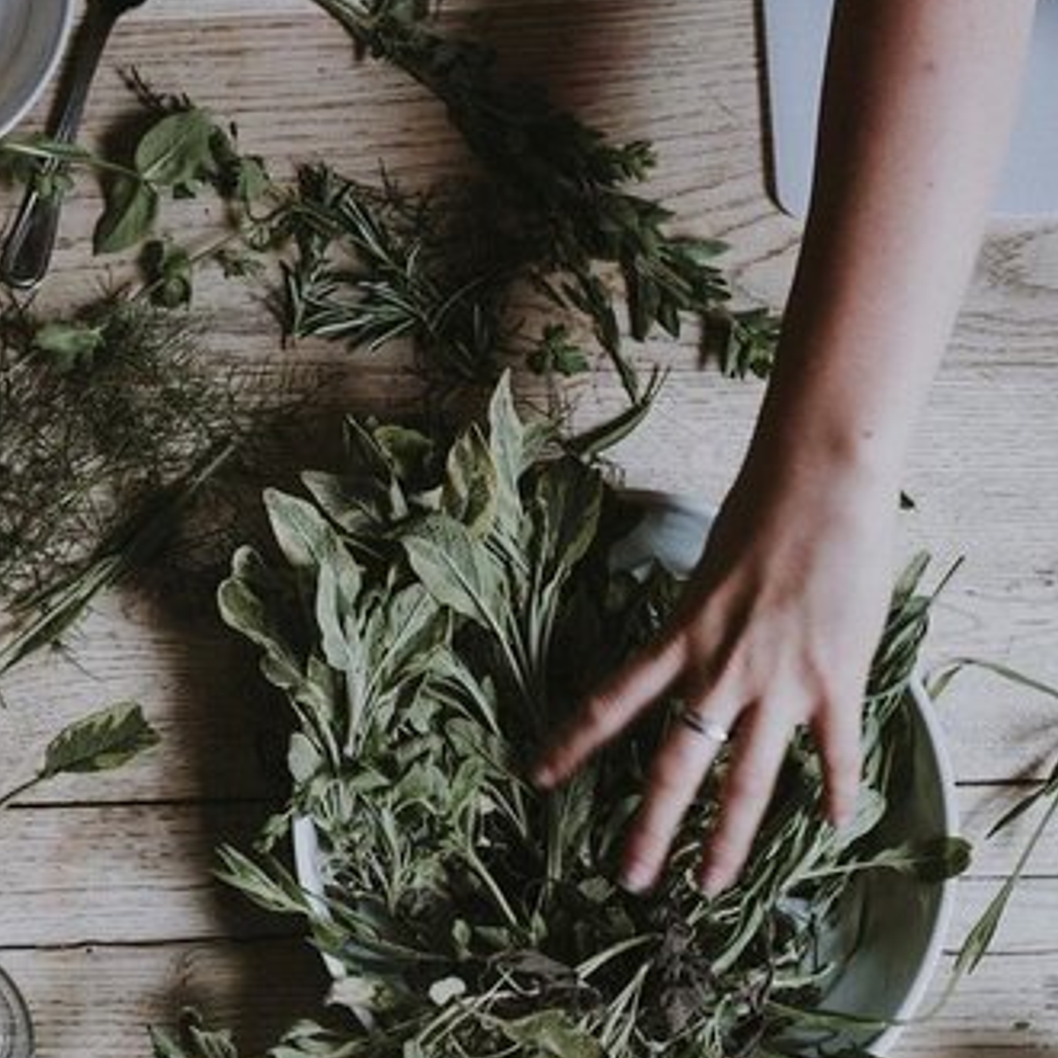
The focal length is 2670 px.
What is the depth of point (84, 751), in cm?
111.0
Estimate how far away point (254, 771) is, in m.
1.134
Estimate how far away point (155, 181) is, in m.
1.152
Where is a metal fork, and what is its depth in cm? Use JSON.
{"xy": [107, 4], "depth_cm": 117.1}
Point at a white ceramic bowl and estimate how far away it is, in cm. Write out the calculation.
Position in the image: (883, 899)
Opposite edges: (633, 495), (883, 1053)
Apparent span = √((883 - 633)² + (1053 - 495)²) = 611 px
True span ≈ 24.3 cm
Depth = focal length · true span / apparent span = 2670 · 24.3 / 611 = 106.2 cm
